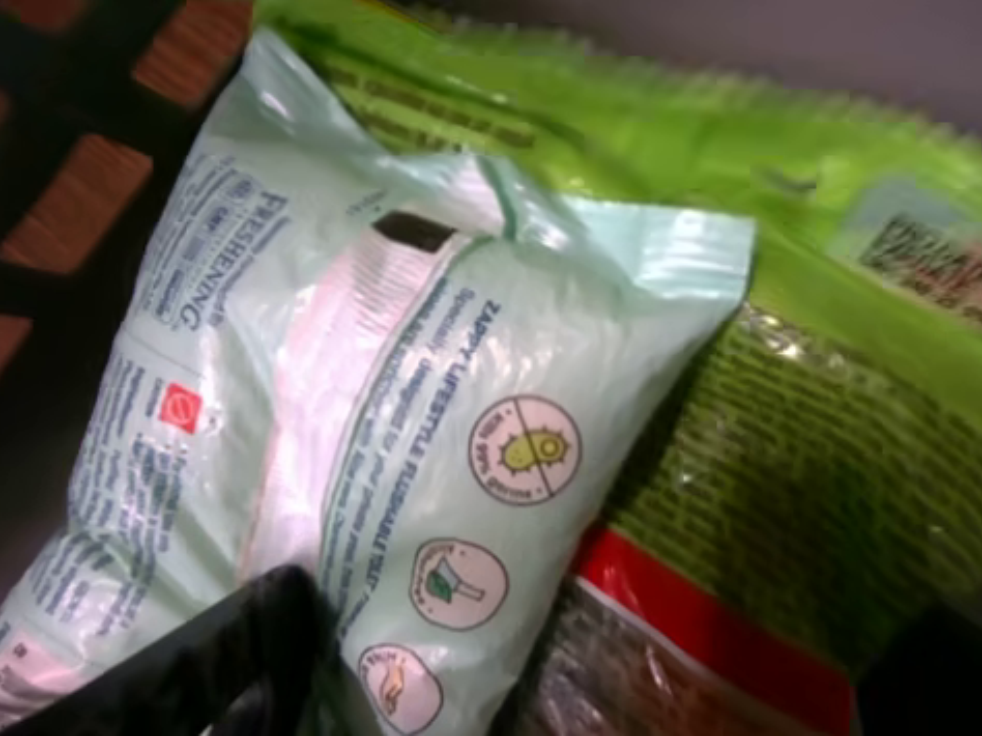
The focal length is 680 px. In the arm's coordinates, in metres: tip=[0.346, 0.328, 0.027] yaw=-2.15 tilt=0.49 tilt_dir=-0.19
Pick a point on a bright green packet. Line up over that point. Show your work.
Bright green packet: at (937, 426)
Spot straight below the gripper: (579, 602)
Offset right in the picture ≈ 0.047 m
Offset up in the picture ≈ 0.026 m
Picture right, in the arm's axes = (cos(yaw), sin(yaw)) = (cos(-2.15), sin(-2.15)) = (-0.547, -0.837)
Picture up, in the arm's axes = (-sin(yaw), cos(yaw)) = (0.837, -0.547)
Move = offset right × picture right + offset up × picture up = 0.047 × (-0.547, -0.837) + 0.026 × (0.837, -0.547) = (-0.004, -0.054) m
New position = tip + move = (0.346, 0.328) + (-0.004, -0.054) = (0.342, 0.274) m
Length of the move = √((-0.004)² + (-0.054)²) = 0.054 m
Lined up to begin with (within 0.02 m)? 0.054 ≥ 0.02, so no
